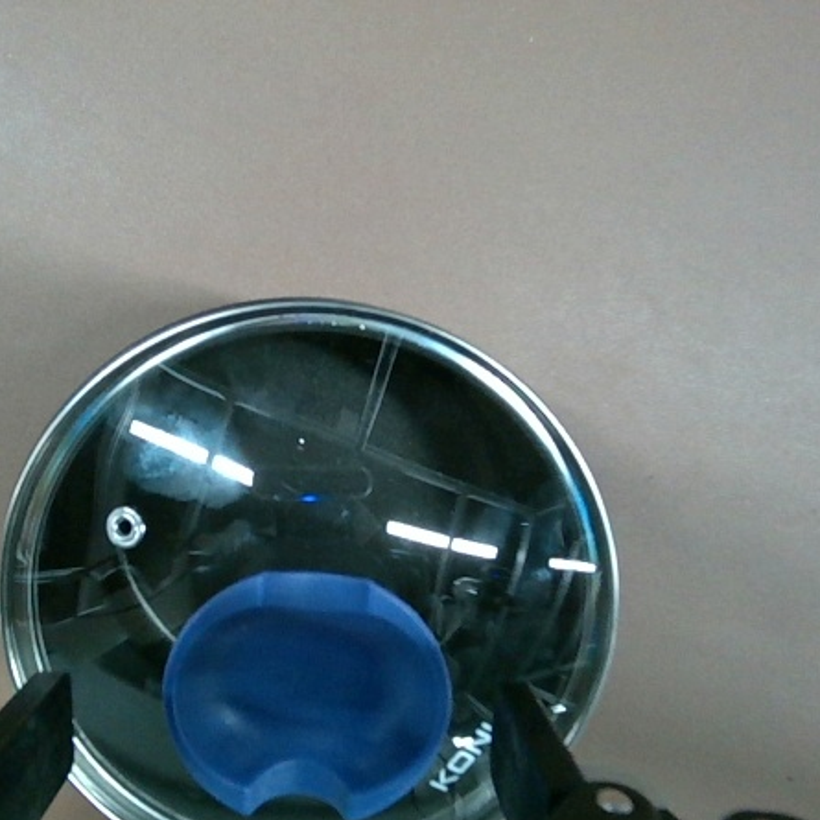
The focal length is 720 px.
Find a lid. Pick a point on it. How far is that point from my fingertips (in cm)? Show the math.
Where the fingertips would meet: pixel (283, 720), depth ≈ 16.4 cm
Lid: pixel (312, 450), depth ≈ 20.5 cm
Forward = object depth − fingertip depth = 20.5 − 16.4 = 4.1 cm
Right of the fingertips ≈ 0.6 cm
Down from the fingertips ≈ -6.2 cm
Distance = √(forward² + right² + down²) = √(4.1² + 0.6² + (-6.2)²) = 7.5 cm
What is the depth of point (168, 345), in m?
0.19
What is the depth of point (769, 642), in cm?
28.6
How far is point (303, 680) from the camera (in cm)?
15.0
